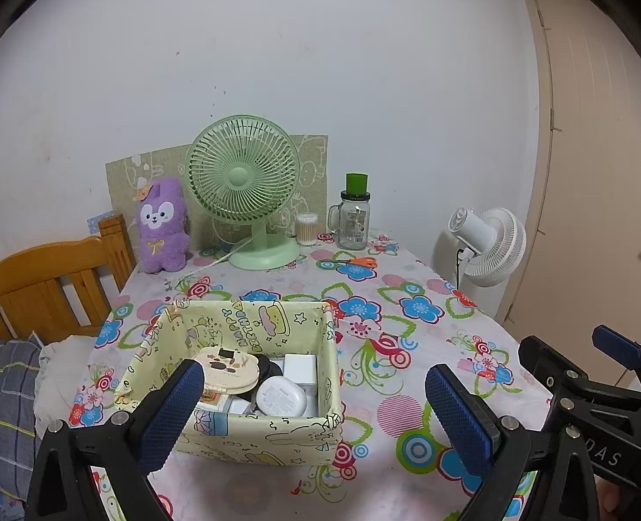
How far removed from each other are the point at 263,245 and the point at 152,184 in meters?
0.325

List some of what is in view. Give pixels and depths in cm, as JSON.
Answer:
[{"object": "green lid", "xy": [356, 184], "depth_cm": 60.2}, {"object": "round beige compact", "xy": [227, 368], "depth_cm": 24.4}, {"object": "purple plush toy", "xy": [163, 225], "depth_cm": 52.5}, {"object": "pale yellow cartoon-print storage box", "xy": [249, 437], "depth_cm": 16.3}, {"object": "cotton swab tub", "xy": [306, 228], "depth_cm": 67.3}, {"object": "white oval case", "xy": [282, 396], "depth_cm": 23.9}]

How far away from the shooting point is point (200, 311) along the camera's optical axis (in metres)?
0.289

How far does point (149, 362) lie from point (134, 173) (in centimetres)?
54.2

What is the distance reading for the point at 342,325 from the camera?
0.404 m

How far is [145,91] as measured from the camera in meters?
0.454

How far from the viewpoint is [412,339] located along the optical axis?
372mm

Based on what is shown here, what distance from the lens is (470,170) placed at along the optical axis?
846mm

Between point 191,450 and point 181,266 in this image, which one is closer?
point 191,450

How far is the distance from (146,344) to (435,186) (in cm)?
90.1

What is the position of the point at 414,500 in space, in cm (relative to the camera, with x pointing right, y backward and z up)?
(9.1, -16.1, -22.0)

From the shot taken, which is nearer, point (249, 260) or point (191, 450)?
point (191, 450)

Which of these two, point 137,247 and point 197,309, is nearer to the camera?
point 197,309

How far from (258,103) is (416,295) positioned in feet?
1.885

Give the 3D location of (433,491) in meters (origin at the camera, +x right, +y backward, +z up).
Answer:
(0.113, -0.166, -0.218)

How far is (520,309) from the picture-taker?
3.602 ft

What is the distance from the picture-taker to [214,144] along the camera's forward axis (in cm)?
41.6

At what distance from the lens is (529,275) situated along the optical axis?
1.038 m
